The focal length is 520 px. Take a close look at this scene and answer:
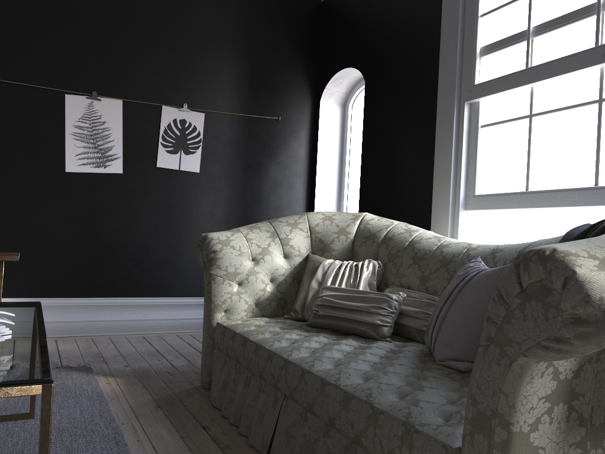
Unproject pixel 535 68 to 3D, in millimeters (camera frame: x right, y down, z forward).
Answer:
(1338, -911, 3031)

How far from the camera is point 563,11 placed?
2.92 metres

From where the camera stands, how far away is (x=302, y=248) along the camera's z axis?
3403mm

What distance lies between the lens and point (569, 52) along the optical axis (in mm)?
2870

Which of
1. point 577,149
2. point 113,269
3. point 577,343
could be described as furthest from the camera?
point 113,269

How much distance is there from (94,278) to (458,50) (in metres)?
3.46

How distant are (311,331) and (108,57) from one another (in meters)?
3.28

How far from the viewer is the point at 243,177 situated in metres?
5.23

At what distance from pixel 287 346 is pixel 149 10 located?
373 cm

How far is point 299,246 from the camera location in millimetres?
3398

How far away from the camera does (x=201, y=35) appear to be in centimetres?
503

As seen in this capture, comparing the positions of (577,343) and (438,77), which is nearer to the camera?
(577,343)

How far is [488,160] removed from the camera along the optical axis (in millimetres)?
3403

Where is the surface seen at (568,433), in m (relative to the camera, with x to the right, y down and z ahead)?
(0.63, 0.49, 1.23)

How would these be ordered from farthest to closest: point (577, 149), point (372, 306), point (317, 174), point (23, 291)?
point (317, 174), point (23, 291), point (577, 149), point (372, 306)

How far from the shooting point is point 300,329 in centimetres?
277

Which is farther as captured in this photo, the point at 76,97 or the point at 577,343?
the point at 76,97

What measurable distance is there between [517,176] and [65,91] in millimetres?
3643

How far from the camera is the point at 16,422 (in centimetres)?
243

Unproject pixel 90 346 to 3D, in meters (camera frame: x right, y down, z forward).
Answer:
(-1.67, 0.94, 4.11)

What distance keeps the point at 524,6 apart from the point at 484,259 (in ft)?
5.38

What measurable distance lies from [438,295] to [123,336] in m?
3.01

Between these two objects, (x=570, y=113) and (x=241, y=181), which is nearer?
(x=570, y=113)
